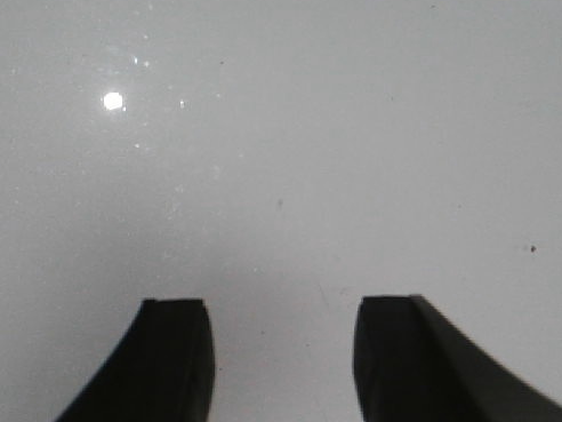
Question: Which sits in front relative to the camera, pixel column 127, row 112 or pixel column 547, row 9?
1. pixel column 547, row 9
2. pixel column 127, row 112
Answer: 2. pixel column 127, row 112

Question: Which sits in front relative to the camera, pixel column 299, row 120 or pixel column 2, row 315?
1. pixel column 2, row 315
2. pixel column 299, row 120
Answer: 1. pixel column 2, row 315

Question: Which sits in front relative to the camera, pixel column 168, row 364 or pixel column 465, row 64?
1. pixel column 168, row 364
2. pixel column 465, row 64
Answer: 1. pixel column 168, row 364

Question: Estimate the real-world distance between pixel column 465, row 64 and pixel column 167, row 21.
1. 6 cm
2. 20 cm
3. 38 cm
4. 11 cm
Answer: 2. 20 cm

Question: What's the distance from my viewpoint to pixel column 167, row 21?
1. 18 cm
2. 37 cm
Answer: 2. 37 cm

